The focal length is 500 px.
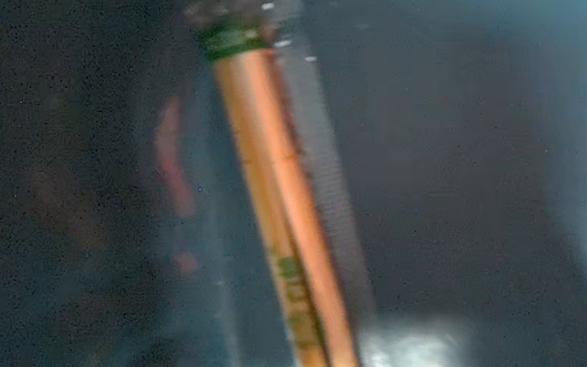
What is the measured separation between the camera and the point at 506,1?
8.0 centimetres

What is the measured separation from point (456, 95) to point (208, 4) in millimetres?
49

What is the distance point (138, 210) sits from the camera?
0.338ft

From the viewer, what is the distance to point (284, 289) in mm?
104

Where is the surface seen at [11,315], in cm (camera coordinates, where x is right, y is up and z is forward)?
(-3.7, -1.6, 8.7)

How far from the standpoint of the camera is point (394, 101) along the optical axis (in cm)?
9.1

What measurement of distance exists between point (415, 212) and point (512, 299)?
0.080 ft

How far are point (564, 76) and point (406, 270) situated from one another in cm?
4.6

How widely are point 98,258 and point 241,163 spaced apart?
0.088 feet

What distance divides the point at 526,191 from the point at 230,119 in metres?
0.058

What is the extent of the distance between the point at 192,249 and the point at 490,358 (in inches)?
2.44

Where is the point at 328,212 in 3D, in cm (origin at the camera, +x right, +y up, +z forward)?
(0.8, -0.5, 10.0)

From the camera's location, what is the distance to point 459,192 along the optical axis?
0.296 feet

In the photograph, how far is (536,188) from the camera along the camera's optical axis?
8.5 cm

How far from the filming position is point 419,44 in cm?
8.7

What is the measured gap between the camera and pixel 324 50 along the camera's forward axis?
0.306ft

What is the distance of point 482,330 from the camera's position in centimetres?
9.5

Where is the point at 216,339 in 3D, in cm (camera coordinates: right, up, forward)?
(-1.3, -2.9, 11.5)
